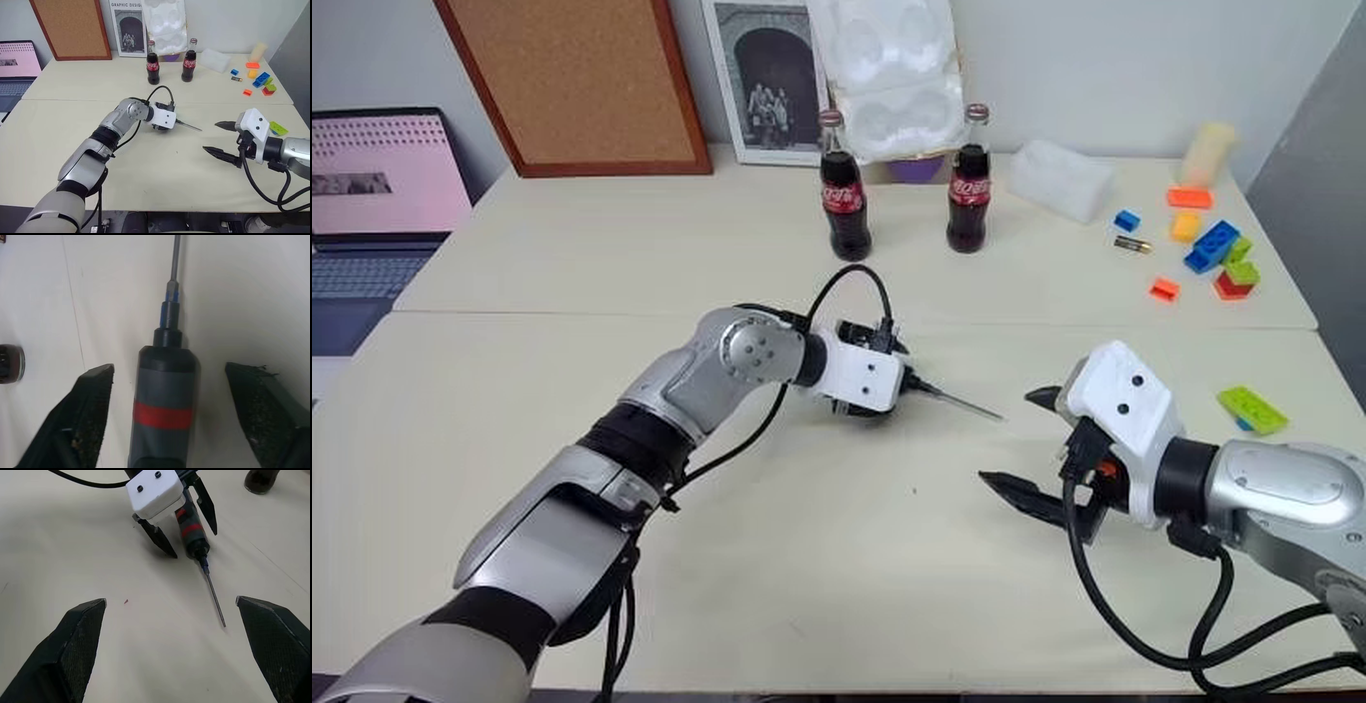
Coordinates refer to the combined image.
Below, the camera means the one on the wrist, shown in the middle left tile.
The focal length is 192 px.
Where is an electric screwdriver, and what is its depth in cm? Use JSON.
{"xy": [164, 405], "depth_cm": 9.5}
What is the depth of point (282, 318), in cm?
8.7
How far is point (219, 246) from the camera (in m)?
0.102
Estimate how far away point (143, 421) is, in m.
0.098
